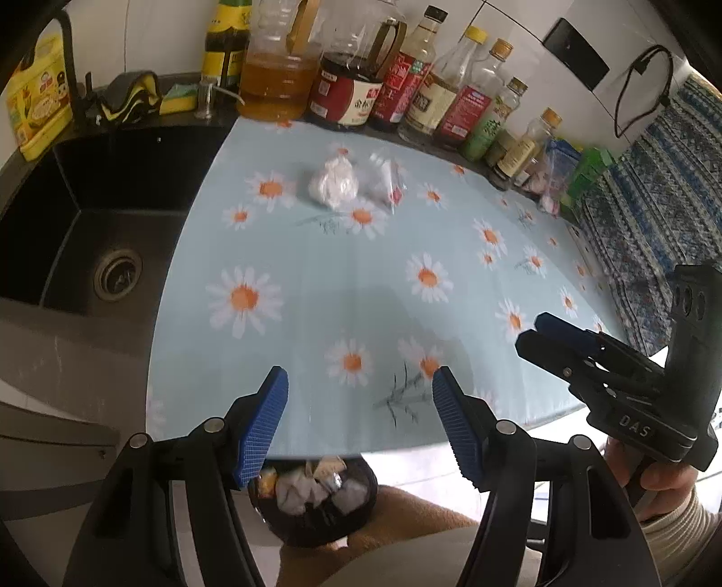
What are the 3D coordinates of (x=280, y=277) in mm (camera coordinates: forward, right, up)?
(237, -72, 22)

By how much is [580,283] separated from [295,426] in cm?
57.1

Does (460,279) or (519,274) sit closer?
(460,279)

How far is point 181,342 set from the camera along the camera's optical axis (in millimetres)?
182

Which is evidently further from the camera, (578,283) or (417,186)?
(578,283)

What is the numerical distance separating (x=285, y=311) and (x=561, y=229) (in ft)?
2.07

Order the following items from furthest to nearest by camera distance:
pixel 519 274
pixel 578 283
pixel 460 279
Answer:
pixel 578 283
pixel 519 274
pixel 460 279

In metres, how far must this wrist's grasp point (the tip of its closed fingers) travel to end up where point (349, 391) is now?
0.09

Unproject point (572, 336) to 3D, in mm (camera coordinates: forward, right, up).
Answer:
(168, 161, -26)

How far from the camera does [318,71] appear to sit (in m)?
0.30

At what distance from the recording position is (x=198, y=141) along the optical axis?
31.2 centimetres

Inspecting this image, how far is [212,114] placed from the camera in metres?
0.30

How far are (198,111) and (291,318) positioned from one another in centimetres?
36.2

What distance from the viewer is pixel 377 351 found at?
236 mm

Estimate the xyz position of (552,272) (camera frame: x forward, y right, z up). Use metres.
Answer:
(0.408, 0.334, 0.052)

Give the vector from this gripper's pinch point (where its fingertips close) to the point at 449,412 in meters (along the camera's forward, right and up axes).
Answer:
(-0.034, 0.033, -0.007)

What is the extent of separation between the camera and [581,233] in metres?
0.55

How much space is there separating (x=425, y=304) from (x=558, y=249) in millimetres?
402

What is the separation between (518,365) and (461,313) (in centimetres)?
9.9

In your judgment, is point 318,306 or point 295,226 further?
point 295,226

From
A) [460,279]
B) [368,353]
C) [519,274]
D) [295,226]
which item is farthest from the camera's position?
[519,274]

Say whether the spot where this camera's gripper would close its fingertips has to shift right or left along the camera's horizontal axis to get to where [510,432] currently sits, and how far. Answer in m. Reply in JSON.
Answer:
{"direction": "right", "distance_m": 0.046}

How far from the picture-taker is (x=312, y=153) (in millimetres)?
329

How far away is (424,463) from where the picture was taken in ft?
3.42

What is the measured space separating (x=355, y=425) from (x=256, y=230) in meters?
0.20

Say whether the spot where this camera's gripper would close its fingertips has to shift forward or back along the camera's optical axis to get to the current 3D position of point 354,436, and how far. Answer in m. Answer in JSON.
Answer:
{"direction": "forward", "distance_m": 0.068}

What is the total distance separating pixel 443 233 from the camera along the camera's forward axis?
1.105 ft
